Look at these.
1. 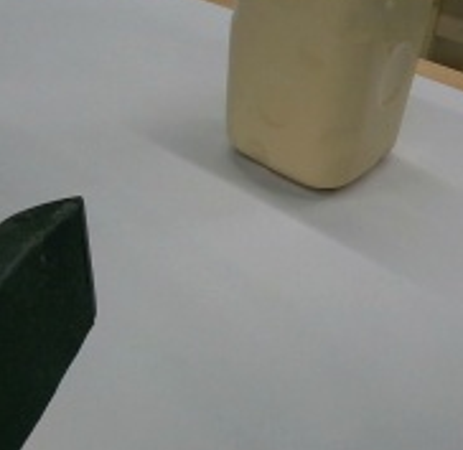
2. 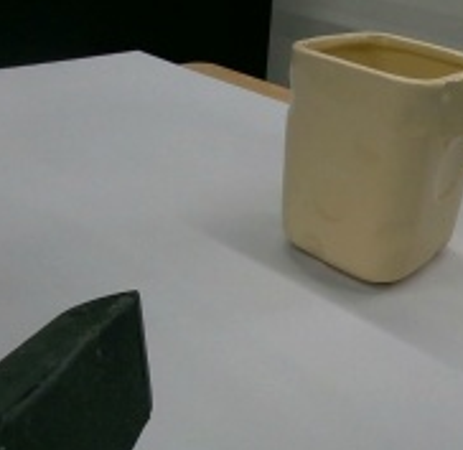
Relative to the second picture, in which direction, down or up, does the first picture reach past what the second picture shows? down
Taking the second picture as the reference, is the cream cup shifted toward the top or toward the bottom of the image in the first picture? toward the top
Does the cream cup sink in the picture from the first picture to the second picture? yes
